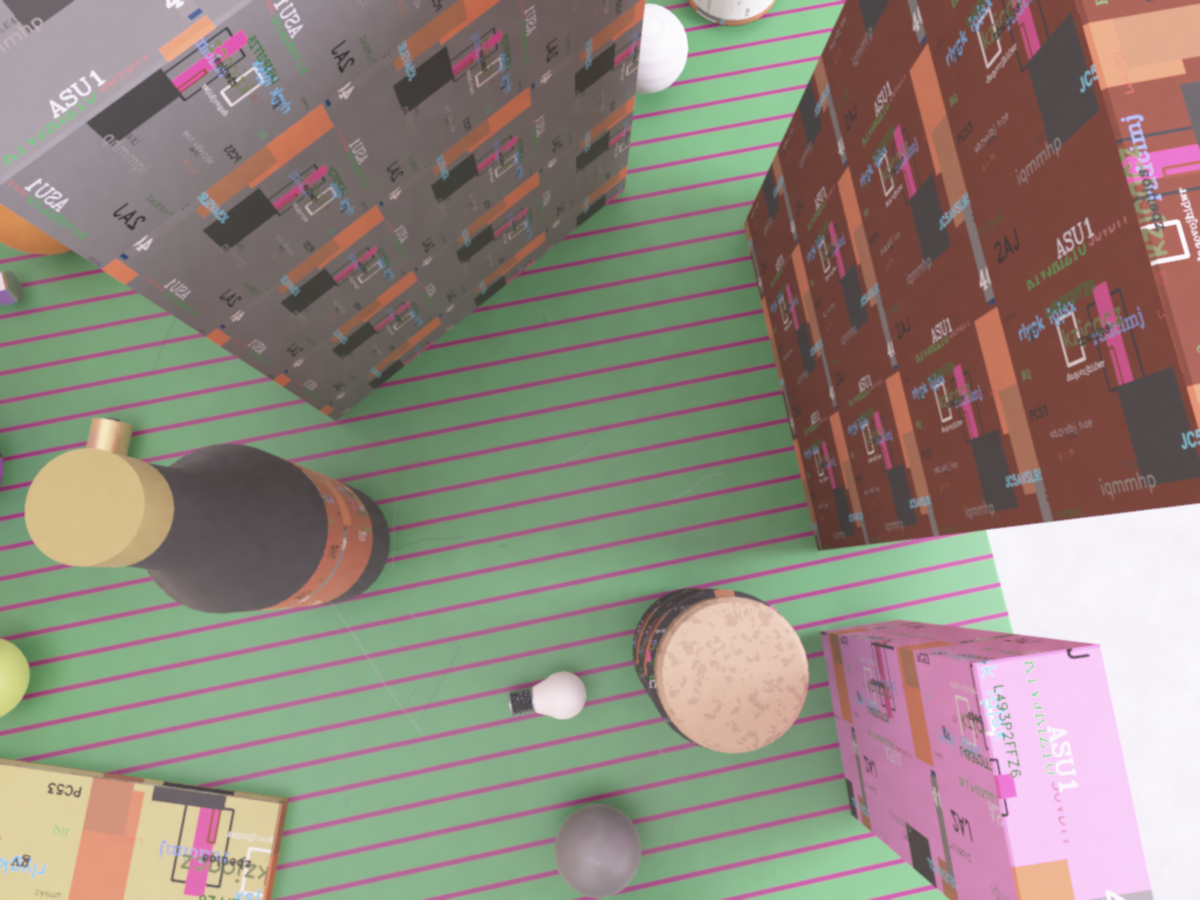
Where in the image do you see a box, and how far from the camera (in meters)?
(987,760), 0.280 meters

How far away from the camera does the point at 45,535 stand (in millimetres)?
233

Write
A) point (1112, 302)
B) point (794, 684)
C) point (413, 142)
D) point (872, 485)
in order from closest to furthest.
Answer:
point (1112, 302), point (413, 142), point (794, 684), point (872, 485)

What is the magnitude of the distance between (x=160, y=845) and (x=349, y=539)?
18.5 cm

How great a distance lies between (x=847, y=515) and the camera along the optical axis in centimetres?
40.5

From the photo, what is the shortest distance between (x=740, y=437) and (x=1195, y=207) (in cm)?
30.0

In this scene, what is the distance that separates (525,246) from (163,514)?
25.3cm

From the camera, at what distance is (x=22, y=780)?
434mm

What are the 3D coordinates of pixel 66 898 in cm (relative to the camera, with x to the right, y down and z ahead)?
(-24.6, 20.7, 42.7)

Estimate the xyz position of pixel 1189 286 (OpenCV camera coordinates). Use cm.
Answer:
(11.3, -3.1, 17.8)

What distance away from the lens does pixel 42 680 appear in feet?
1.479

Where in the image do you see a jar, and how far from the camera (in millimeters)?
[721,668], 336 millimeters

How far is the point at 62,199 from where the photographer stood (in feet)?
0.691

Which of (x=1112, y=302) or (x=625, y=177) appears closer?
(x=1112, y=302)

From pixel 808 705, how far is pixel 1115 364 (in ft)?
0.976

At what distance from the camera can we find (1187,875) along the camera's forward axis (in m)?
1.180

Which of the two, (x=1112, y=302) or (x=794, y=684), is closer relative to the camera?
(x=1112, y=302)

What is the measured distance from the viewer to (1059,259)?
0.209 m

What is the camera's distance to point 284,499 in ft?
1.038
